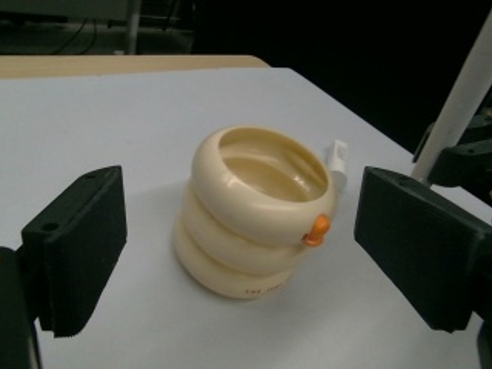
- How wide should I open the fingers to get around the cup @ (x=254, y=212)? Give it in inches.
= 3.8
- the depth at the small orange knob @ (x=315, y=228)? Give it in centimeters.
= 19.9
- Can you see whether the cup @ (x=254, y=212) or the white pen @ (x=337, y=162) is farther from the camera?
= white pen
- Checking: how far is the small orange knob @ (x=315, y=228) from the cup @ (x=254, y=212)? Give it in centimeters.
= 3.9
